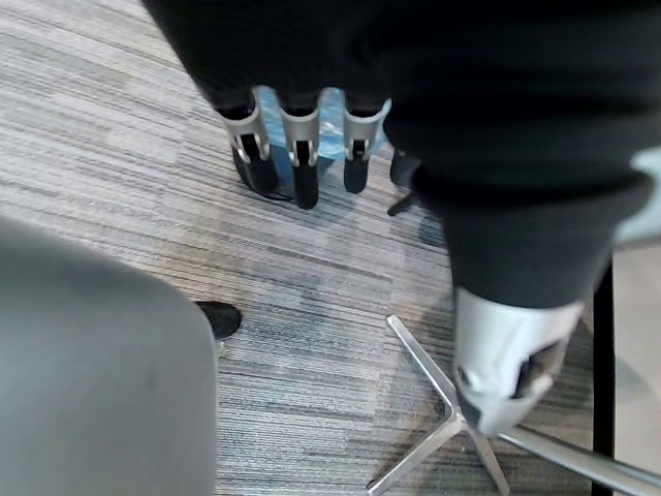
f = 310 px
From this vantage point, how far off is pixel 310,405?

about 561mm

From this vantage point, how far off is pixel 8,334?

about 74mm

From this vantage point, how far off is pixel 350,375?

about 595mm

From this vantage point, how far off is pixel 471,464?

about 637mm

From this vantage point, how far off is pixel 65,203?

about 481mm

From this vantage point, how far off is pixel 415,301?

about 669mm

